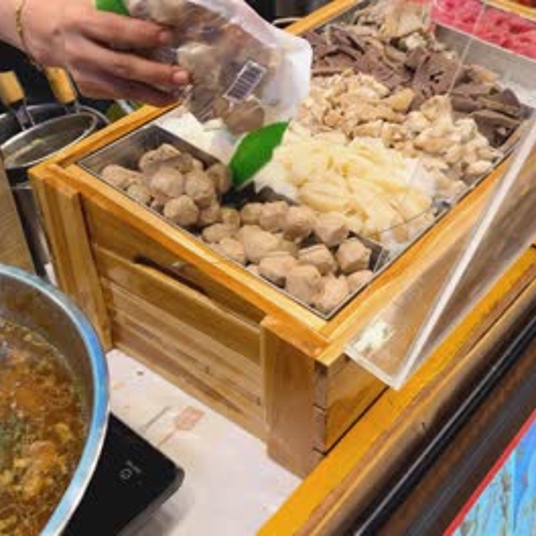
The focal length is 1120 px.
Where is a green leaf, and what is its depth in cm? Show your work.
Pixel: (256, 153)
Edge pixels: (232, 183), (281, 122)
Size in the image = sqrt((281 - 232)^2 + (183 - 122)^2) = 78 px
Actual size: about 7.7 cm
Depth = focal length * actual size / size in the image = 1120 * 7.7 / 78 = 110.6 cm
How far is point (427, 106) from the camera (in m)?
1.248
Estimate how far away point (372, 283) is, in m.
0.988
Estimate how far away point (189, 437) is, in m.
1.077
